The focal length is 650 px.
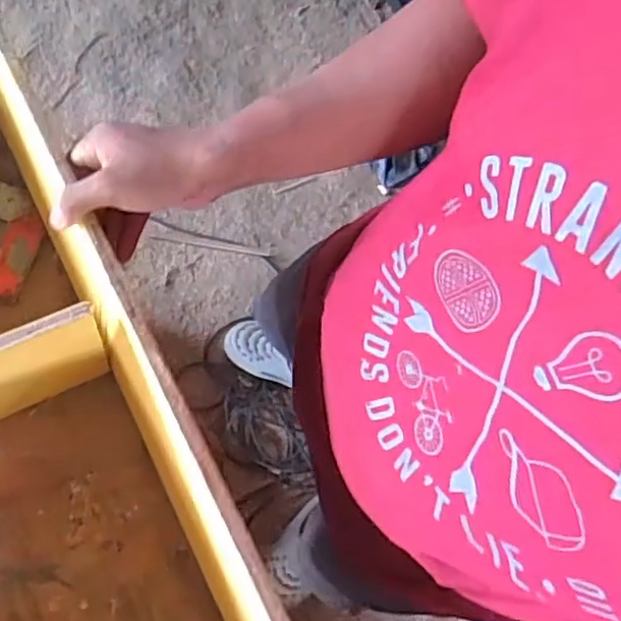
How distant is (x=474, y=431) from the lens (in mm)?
334

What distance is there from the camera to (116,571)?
23.63 inches

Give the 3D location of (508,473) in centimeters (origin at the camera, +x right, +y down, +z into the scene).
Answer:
(8.8, 7.4, 31.9)

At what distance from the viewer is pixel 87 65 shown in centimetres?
173.6

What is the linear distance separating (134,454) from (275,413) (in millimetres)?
898

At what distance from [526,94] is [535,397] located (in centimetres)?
12.8

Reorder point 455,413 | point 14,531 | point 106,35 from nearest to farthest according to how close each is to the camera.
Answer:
point 455,413 < point 14,531 < point 106,35

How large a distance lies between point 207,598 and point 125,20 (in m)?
1.697

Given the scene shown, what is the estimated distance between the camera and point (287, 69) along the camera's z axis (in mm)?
1868

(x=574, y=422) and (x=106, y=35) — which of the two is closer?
(x=574, y=422)

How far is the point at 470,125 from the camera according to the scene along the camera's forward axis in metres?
0.313

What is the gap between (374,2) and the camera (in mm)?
1975

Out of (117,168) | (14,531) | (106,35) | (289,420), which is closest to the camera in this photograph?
(117,168)

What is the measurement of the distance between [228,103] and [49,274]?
49.94 inches

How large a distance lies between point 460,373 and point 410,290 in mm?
54

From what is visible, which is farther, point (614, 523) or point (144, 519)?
point (144, 519)

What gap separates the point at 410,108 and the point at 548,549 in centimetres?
29.6

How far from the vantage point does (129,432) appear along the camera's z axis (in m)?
0.648

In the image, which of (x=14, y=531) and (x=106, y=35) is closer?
(x=14, y=531)

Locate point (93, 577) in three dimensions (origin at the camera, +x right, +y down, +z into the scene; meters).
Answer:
(-0.204, 0.248, 0.594)

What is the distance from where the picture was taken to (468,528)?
36.1cm

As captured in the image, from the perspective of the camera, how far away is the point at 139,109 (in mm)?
1714

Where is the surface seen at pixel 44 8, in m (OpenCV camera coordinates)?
(-0.785, -0.891, 1.781)
